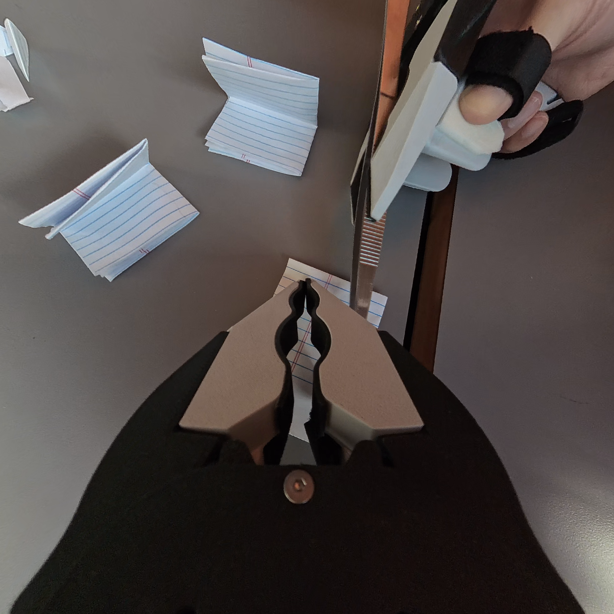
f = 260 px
> Estimate the camera's range to point column 595, row 476. Round it.
roughly 15 cm
> Looking at this photo, what's the depth of point column 509, row 423? Round it.
roughly 15 cm
> Can you tell how far point column 334, row 171 is from the camera? Round it.
roughly 18 cm
> which one closer to camera, point column 425, row 117 or point column 270, row 176?
point column 425, row 117
> Are the camera and point column 403, row 219 separated by more than 10 cm? (yes/no)
yes
> 8 cm — is point column 86, row 135 closer than that to the camera? (yes/no)
no
